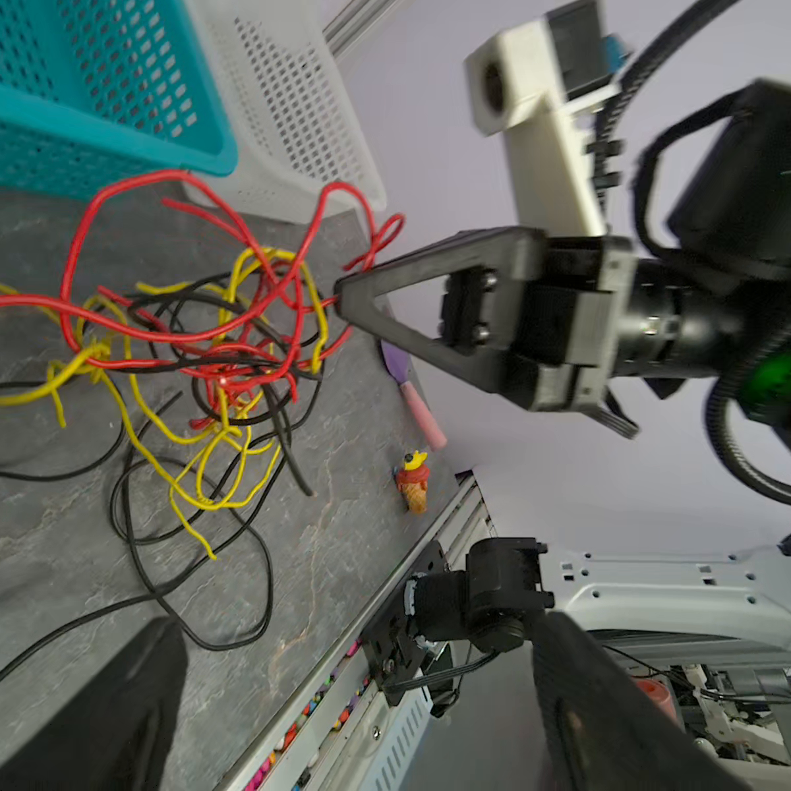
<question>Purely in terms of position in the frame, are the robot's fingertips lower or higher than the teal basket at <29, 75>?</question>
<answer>Lower.</answer>
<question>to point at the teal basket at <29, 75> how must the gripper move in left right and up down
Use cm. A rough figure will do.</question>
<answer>23 cm left, 13 cm up.</answer>
